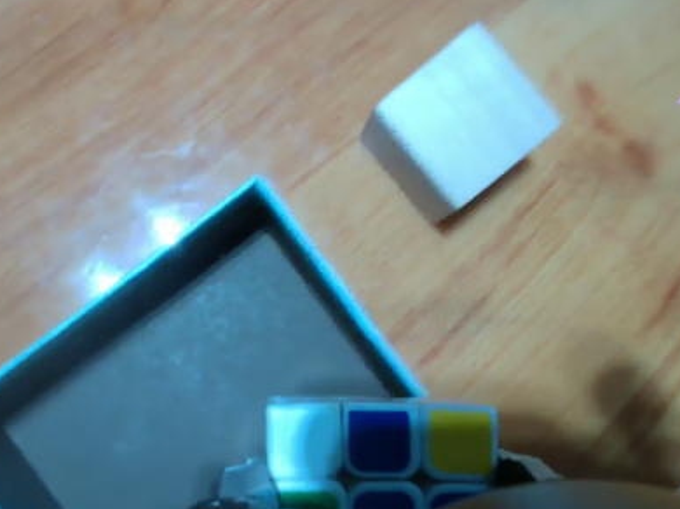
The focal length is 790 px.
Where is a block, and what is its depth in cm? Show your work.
Pixel: (462, 119)
Edges: (394, 177), (520, 72)
Size in the image = √((520 - 394)² + (177 - 72)²) = 164 px
True size ≈ 6.2 cm
Depth = focal length × true size / size in the image = 790 × 6.2 / 164 = 29.9 cm
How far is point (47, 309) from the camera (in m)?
0.344
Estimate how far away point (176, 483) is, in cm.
33.7
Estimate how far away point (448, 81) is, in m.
0.293
